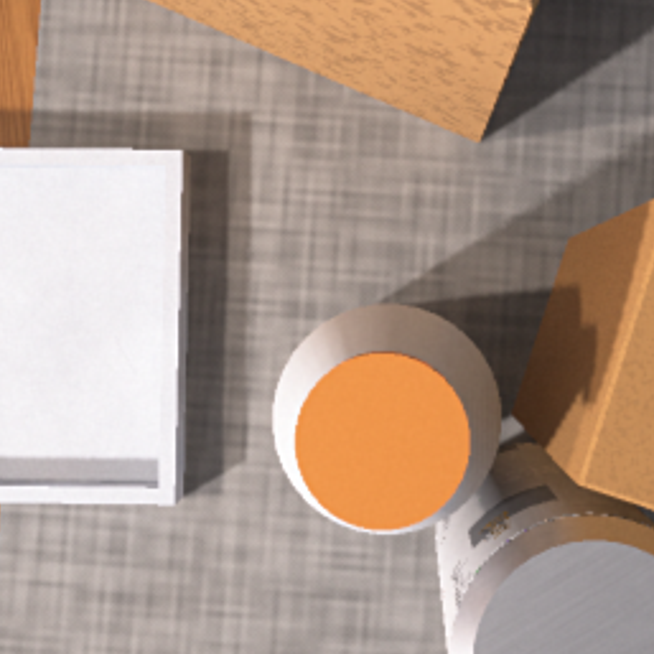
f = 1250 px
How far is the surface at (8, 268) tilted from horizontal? 0 degrees
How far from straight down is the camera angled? 4 degrees
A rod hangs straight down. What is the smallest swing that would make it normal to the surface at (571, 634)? 0 degrees
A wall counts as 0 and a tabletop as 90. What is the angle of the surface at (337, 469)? 90 degrees
